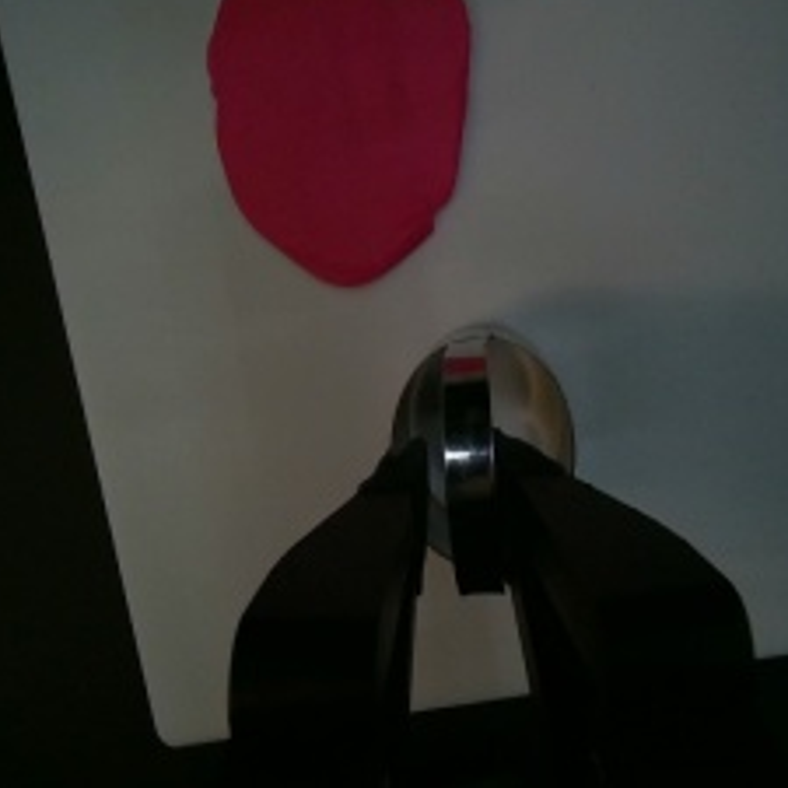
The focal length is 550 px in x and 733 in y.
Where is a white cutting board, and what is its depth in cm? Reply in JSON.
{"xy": [698, 162], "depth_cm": 18.7}
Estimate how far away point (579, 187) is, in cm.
19.3
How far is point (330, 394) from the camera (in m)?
0.215
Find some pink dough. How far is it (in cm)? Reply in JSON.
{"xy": [344, 110], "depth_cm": 19.8}
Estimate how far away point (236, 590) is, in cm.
23.0
